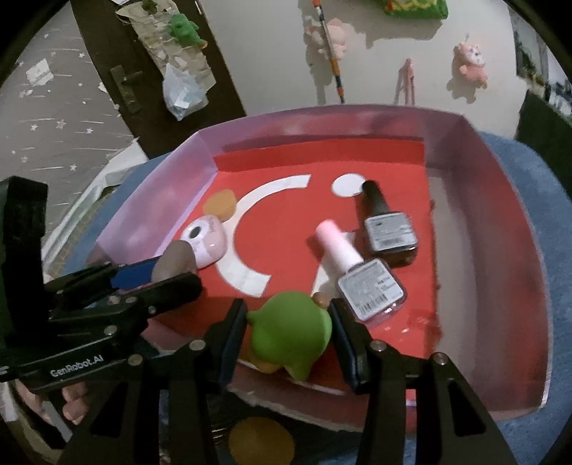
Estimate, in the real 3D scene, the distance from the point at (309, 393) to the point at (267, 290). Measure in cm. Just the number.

8.0

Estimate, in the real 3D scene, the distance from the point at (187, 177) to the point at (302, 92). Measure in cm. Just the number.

119.4

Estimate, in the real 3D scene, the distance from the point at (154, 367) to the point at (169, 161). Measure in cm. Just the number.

24.0

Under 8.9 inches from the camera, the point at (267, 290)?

yep

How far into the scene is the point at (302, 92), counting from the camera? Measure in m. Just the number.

1.068

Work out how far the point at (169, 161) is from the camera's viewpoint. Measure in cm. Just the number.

22.4

